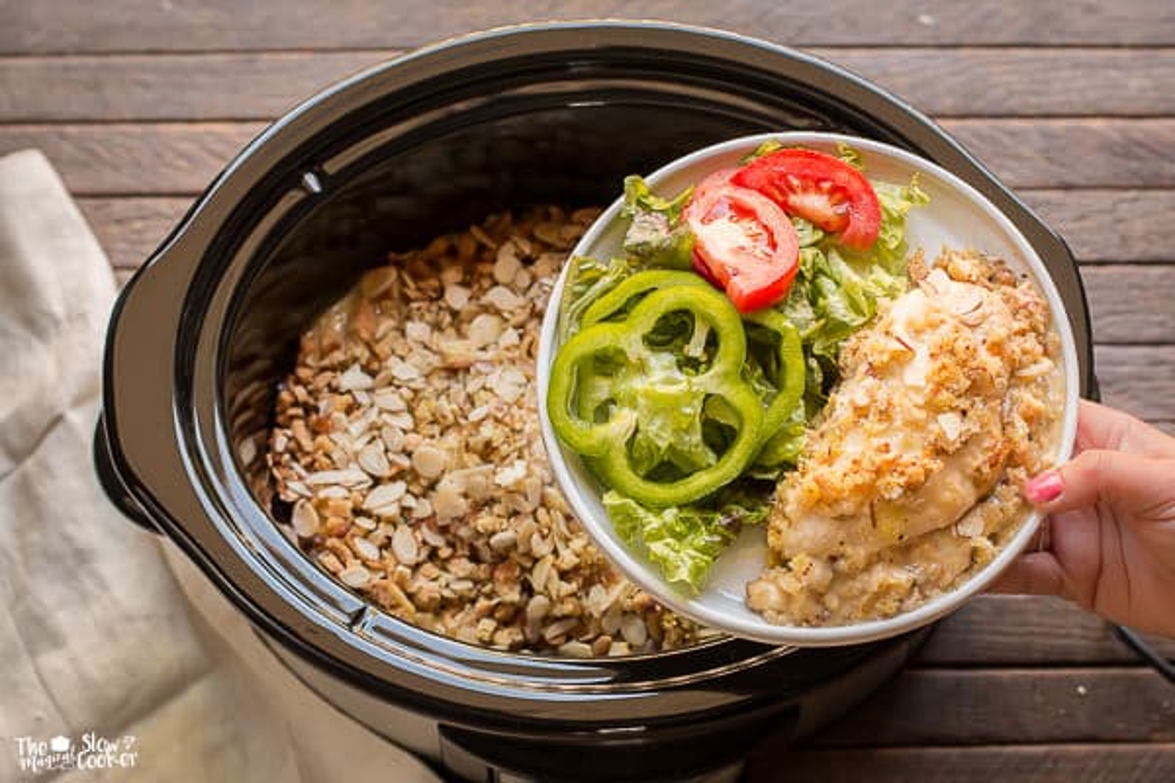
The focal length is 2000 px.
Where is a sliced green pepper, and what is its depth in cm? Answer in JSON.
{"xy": [657, 392], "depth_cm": 73.1}
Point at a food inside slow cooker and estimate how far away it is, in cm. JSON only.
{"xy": [453, 451], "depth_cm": 88.1}
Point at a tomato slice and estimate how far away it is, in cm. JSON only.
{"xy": [817, 192], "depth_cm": 76.4}
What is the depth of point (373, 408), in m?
0.902
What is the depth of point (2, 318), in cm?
95.9
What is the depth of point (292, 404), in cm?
90.9
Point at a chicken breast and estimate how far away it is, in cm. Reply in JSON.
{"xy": [915, 449], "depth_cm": 72.0}
